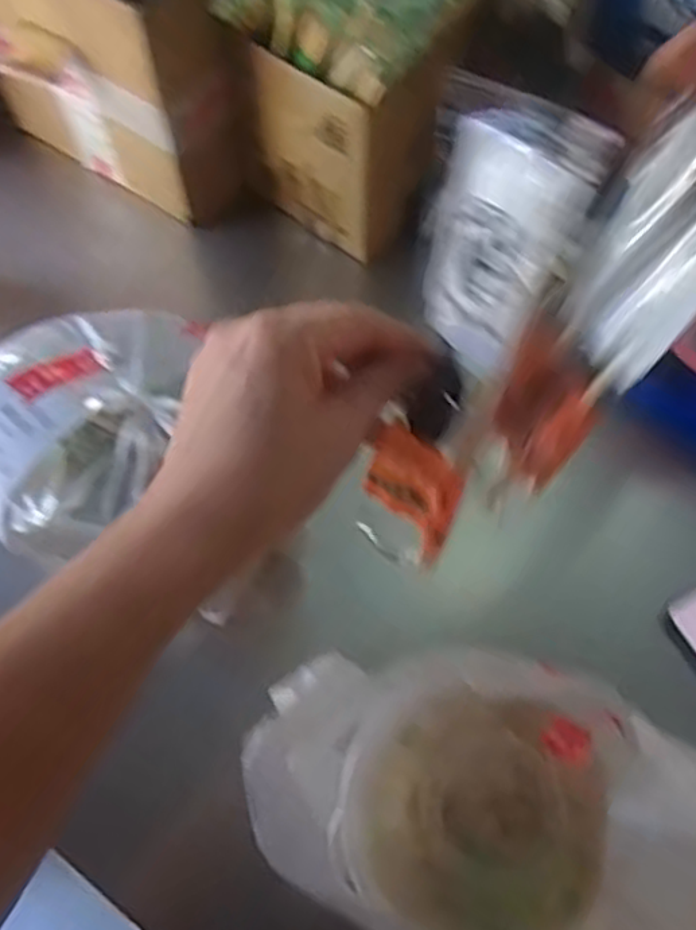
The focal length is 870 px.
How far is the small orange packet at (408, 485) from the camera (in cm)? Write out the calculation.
Edge pixels: (371, 443), (453, 525)
Actual size ≈ 5.2 cm
Size in pixels = √((453 − 371)² + (525 − 443)²) = 116 px
Depth = focal length × actual size / size in pixels = 870 × 5.2 / 116 = 39.0 cm
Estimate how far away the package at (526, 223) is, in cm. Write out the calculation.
Edge pixels: (577, 113), (471, 382)
Actual size ≈ 9.9 cm
Size in pixels = √((577 − 471)² + (382 − 113)²) = 289 px
Depth = focal length × actual size / size in pixels = 870 × 9.9 / 289 = 29.8 cm
